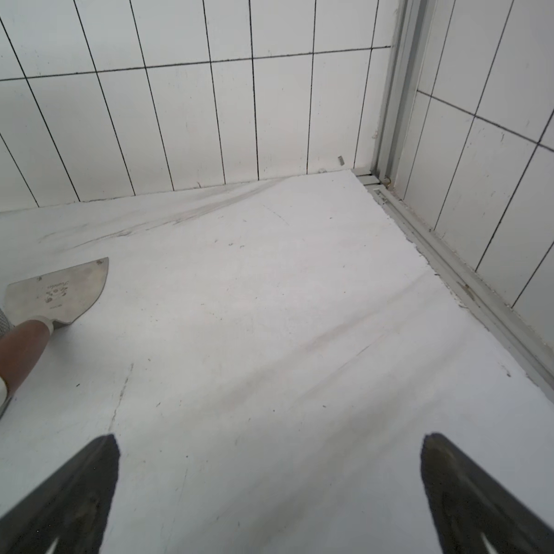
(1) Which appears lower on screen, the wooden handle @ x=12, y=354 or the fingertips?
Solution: the fingertips
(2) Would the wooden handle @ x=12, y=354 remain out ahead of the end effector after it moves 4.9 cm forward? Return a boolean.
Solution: true
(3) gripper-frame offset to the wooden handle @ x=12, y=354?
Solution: 15.8 cm left; 3.8 cm down; 8.8 cm forward
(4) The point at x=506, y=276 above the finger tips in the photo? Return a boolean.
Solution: true
